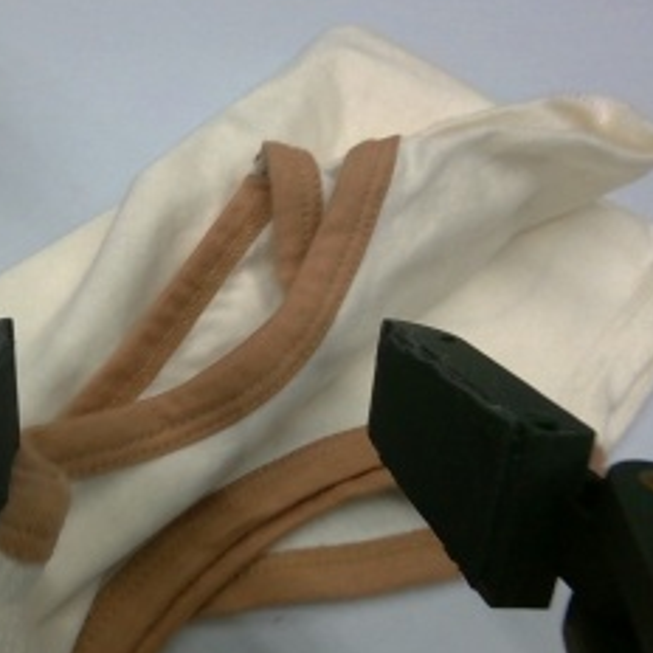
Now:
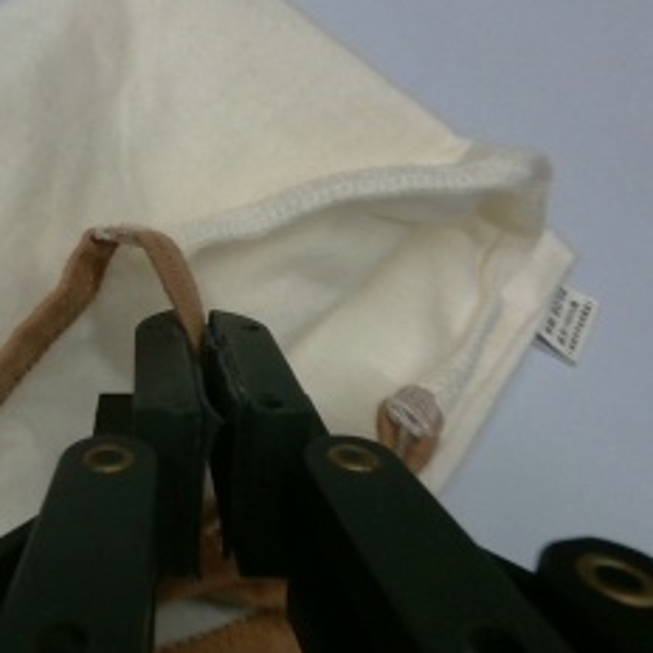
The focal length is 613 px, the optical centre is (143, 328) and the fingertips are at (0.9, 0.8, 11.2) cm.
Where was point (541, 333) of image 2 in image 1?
out of view
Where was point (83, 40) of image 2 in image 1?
[313, 111]
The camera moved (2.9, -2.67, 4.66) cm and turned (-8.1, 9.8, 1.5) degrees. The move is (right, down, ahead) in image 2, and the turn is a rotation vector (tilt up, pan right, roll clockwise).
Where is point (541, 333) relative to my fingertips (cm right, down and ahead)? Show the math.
Match in image 1: out of view, so can't triangulate
Depth ≈ 14.0 cm
Right of the camera = (x − centre x) × depth ÷ focal length = (541 − 143) × 14.0 ÷ 613 = 9.1 cm
Down from the camera = (y − centre y) × depth ÷ focal length = (333 − 328) × 14.0 ÷ 613 = 0.1 cm
Offset = (right, down, depth) − fingertips = (9.1, 0.1, 14.0) − (0.9, 0.8, 11.2) = (8.2, -0.7, 2.8) cm
Would the fingertips close on that exact spot? no
